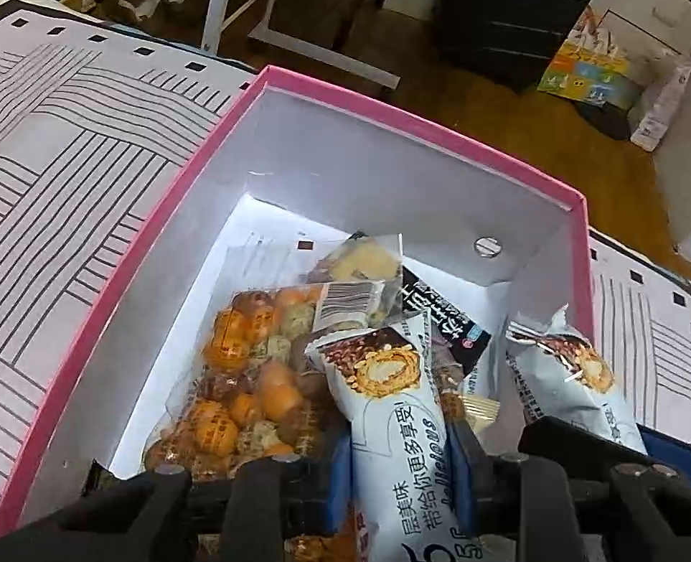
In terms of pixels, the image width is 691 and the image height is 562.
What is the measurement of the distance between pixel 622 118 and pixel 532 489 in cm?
185.5

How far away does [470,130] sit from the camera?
1.285 m

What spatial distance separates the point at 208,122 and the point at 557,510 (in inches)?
15.46

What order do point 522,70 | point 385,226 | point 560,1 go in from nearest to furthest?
1. point 385,226
2. point 560,1
3. point 522,70

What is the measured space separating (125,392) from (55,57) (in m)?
0.347

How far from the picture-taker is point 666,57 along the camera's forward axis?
142.8 cm

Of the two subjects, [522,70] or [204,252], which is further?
[522,70]

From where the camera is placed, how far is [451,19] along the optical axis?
4.360ft

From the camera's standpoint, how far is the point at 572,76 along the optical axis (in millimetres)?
1491

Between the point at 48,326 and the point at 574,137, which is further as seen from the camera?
the point at 574,137

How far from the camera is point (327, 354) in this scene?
0.498ft

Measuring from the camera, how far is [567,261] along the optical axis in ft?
0.941

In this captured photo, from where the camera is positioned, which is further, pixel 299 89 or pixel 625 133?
pixel 625 133

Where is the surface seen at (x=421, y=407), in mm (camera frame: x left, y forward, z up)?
(-20, 137, -33)

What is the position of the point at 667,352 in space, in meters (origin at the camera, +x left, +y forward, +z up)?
(-0.279, 0.402, -0.060)

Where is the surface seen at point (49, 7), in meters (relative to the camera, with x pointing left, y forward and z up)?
(0.332, 0.465, 0.301)

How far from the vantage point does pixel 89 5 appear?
112.7cm

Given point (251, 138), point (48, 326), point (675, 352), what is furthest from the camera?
point (675, 352)

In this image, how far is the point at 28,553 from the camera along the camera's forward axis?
2.37 inches

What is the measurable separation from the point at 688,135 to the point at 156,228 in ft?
5.532

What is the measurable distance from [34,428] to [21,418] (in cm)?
9.9

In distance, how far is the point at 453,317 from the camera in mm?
340

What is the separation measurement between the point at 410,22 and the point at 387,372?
1622 mm
